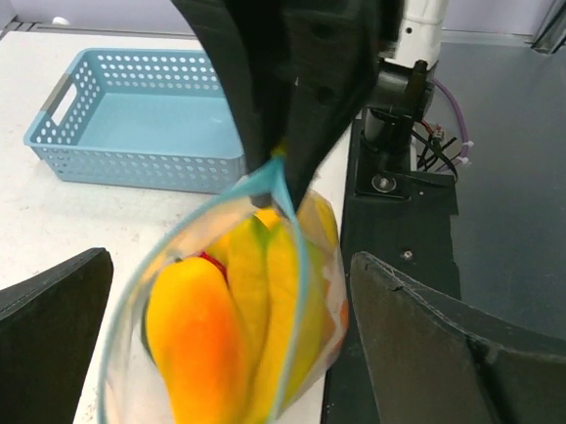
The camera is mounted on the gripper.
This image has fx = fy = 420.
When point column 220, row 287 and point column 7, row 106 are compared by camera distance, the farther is point column 7, row 106.
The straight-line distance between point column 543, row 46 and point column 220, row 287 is 74.8 cm.
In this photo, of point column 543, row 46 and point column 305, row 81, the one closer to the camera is point column 305, row 81.
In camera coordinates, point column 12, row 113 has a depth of 66.5 cm.
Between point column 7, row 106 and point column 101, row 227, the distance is 34.1 cm.
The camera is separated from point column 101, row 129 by 63.4 cm.
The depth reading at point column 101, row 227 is 53.4 cm.
